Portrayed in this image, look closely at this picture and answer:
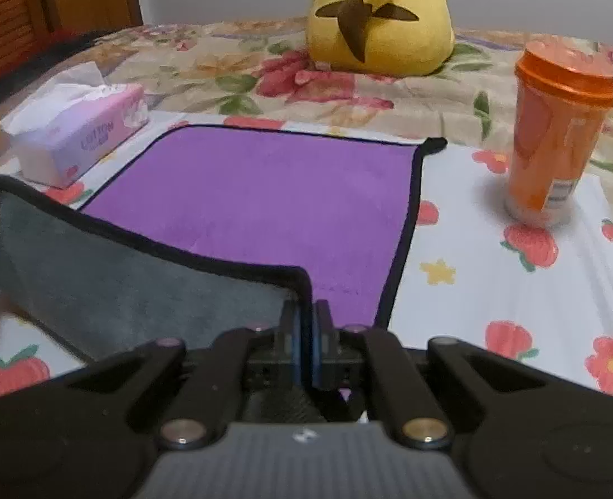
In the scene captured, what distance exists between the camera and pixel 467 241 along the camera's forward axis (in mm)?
298

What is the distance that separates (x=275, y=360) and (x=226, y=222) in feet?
0.800

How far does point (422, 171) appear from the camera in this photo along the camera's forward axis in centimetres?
36.7

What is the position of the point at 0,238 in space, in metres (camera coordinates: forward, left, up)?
(0.198, 0.184, 0.002)

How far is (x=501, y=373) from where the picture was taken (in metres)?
0.075

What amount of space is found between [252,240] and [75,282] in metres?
0.146

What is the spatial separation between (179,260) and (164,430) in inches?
4.67

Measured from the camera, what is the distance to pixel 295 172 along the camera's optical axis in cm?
37.0

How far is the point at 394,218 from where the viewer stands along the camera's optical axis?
0.316 metres

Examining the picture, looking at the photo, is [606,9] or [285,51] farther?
[606,9]

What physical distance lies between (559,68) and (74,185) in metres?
0.454

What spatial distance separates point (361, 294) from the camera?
264 millimetres

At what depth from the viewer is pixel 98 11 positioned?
1437 millimetres

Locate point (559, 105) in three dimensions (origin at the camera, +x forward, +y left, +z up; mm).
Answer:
(225, -169, 92)

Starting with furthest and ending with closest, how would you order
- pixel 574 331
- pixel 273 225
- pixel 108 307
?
pixel 273 225, pixel 574 331, pixel 108 307

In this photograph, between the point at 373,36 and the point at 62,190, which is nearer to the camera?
the point at 62,190

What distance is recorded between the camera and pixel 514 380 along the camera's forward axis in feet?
0.235

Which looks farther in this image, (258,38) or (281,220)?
(258,38)

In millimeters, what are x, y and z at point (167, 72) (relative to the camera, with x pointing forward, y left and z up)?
(701, 266, 331)

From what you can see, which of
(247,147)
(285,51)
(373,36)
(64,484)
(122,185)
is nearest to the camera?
(64,484)

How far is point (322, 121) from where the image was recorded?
49.5 centimetres

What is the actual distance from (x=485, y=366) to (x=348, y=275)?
0.199m

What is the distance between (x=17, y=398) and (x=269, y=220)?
0.887 feet
